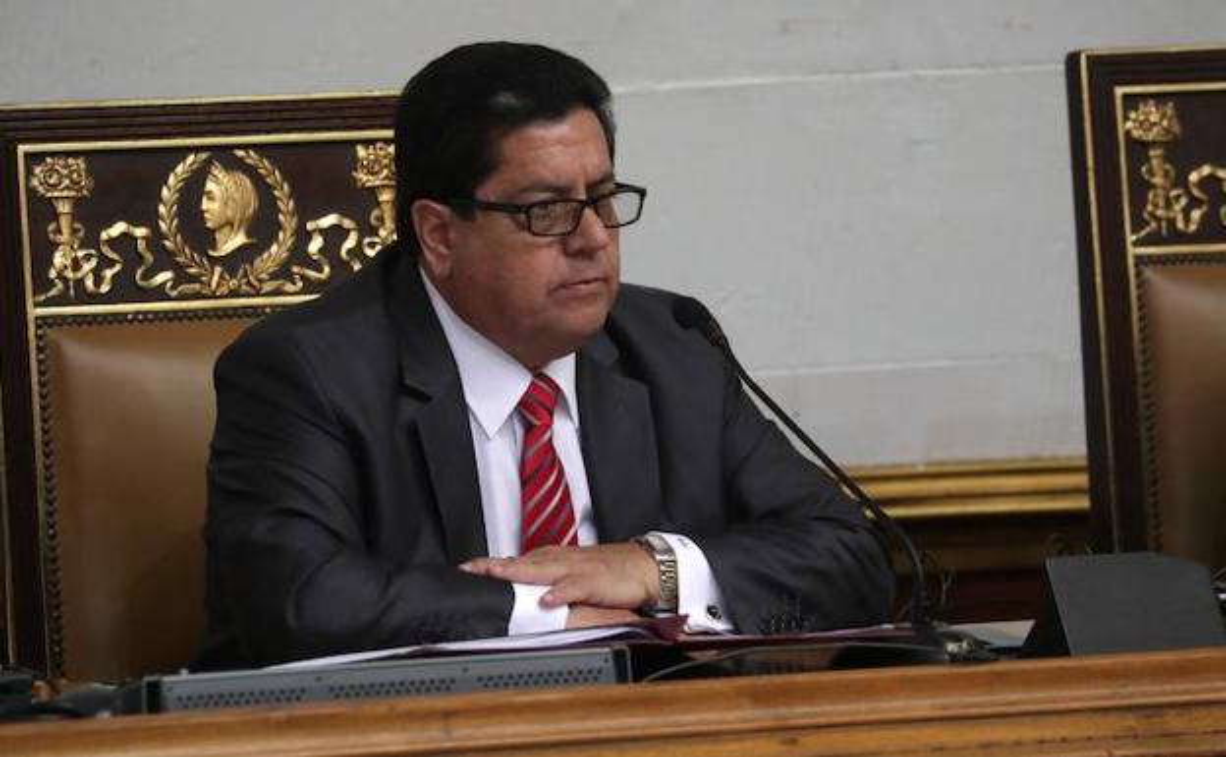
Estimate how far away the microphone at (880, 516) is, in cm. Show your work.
Edges: (678, 296), (937, 636)
Actual size across the view ≈ 30.7 cm
Apparent size = sqrt((937 - 678)^2 + (636 - 296)^2) = 427 px
Focal length ≈ 8030 px
Depth = focal length * actual size / apparent size = 8030 * 30.7 / 427 = 577.3 cm
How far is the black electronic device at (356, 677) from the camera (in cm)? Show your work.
Edges: (139, 694), (630, 661)
Actual size across the view ≈ 33.0 cm
Apparent size = sqrt((630 - 139)^2 + (694 - 661)^2) = 492 px
Depth = focal length * actual size / apparent size = 8030 * 33.0 / 492 = 538.6 cm
